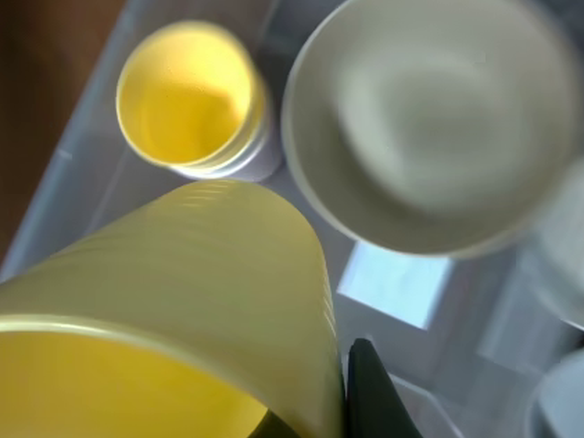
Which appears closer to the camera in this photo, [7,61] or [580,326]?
[580,326]

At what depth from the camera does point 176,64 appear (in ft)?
0.894

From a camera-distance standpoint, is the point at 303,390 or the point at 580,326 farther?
the point at 580,326

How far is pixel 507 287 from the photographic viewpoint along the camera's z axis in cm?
32.4

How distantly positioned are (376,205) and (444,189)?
0.049 m

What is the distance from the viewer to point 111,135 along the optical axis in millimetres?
401

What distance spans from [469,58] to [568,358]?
22.7cm

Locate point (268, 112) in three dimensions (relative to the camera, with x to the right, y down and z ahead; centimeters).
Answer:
(-1.5, -6.9, 29.4)

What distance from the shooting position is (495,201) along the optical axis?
0.883ft

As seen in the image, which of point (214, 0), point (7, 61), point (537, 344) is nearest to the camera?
point (537, 344)

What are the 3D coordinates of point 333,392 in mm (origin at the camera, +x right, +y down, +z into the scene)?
(7, 29, 75)

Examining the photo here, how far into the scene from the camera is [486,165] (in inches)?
11.56

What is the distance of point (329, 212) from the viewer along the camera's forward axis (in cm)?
27.1

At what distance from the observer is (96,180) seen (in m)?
0.401

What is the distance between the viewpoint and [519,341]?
0.320 metres

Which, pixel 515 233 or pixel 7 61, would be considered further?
pixel 7 61

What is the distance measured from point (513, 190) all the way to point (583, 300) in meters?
0.125

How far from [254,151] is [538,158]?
0.167 metres

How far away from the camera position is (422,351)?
0.333 meters

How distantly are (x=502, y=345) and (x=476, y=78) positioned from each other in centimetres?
19.5

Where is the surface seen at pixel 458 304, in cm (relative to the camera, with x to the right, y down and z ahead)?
(12.6, 6.4, 33.0)

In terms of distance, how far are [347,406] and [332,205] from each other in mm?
216

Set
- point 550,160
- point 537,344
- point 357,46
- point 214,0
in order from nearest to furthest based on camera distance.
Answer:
1. point 550,160
2. point 357,46
3. point 537,344
4. point 214,0
